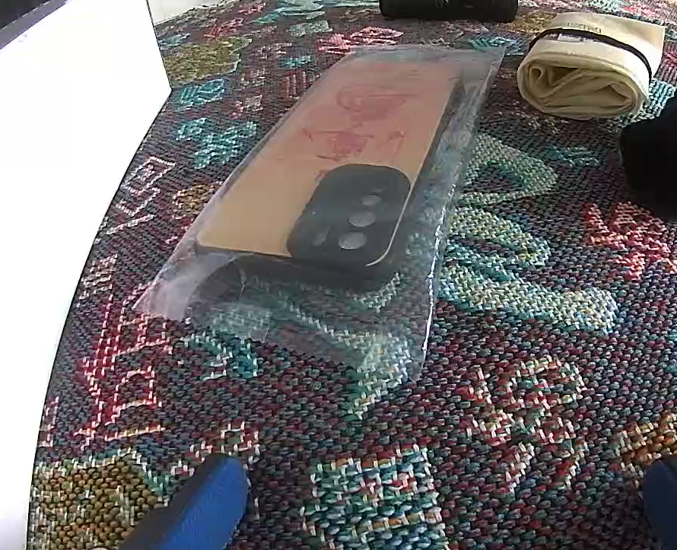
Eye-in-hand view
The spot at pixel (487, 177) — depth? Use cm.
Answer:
17.8 cm.
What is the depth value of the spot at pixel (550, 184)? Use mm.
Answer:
171 mm.
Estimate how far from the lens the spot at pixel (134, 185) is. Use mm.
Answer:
220 mm.
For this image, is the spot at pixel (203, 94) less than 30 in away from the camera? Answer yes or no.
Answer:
Yes.
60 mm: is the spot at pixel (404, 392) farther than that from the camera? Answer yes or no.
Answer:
Yes.
